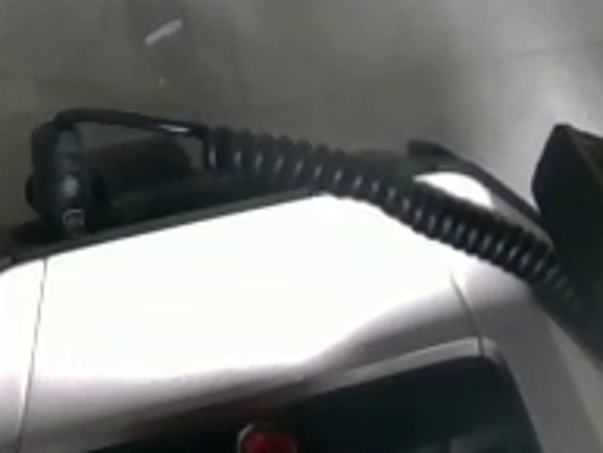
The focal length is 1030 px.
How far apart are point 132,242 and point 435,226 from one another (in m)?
0.14

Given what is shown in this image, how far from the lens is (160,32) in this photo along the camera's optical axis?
2.208 ft

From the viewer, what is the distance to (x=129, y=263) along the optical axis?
44.0cm

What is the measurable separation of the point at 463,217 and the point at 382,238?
0.04 m

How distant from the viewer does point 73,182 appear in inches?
18.04

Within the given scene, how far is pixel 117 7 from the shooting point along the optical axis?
2.154 feet

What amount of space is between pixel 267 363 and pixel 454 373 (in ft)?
0.32

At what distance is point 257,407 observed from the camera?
483 millimetres

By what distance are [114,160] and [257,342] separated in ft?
0.35

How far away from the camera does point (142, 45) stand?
2.199ft

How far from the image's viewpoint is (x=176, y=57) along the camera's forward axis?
68.2cm

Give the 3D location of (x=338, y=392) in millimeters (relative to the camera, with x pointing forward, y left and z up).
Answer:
(497, -15, -78)

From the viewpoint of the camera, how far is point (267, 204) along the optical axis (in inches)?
17.86

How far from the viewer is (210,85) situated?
69.7cm

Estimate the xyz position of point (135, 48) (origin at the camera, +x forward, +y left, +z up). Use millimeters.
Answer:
(668, 111, 118)

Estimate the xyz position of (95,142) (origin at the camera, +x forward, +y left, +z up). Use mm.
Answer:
(471, 97, 40)

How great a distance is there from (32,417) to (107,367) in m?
0.04
